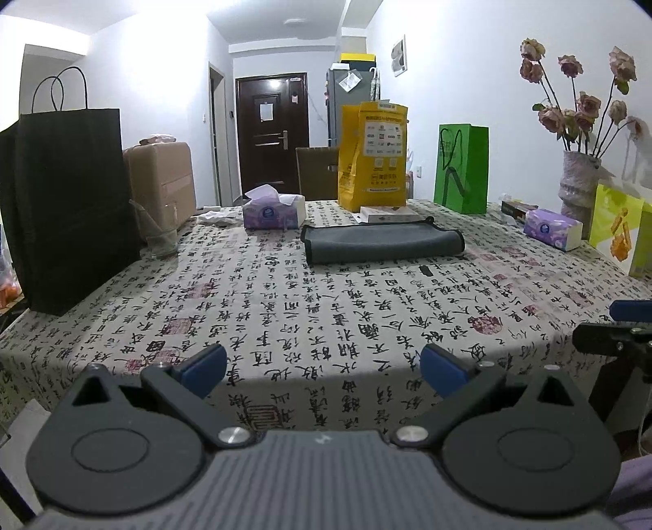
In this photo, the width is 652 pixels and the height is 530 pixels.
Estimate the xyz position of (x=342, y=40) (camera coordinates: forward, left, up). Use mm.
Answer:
(3136, -238, 3033)

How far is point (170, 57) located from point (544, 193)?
329.3cm

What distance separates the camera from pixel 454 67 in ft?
4.35

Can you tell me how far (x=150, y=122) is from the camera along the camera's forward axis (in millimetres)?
2260

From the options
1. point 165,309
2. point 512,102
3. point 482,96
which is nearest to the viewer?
point 165,309

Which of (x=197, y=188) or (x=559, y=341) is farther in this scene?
(x=197, y=188)

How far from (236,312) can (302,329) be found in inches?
3.65

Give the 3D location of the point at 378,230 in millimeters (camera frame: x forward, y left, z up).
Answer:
(616, -111, 85)

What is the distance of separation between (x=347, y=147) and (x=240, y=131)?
4.39 m

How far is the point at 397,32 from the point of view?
6.659ft

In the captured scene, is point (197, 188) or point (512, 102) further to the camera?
point (197, 188)

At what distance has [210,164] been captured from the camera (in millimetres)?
3306

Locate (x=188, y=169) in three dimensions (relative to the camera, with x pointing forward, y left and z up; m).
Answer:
(0.788, 0.394, 0.297)

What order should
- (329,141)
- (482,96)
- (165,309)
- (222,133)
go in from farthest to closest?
(222,133) > (329,141) > (482,96) > (165,309)

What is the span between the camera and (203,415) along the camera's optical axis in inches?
2.54

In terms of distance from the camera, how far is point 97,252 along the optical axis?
434 millimetres

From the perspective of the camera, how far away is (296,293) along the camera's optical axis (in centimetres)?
41.5

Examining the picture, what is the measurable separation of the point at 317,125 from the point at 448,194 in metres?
4.19

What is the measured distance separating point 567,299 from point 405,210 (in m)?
0.46

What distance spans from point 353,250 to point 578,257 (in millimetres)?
521

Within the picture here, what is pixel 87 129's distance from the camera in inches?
14.30

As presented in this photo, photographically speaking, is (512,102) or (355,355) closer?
(355,355)

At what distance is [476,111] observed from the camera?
123.4 cm
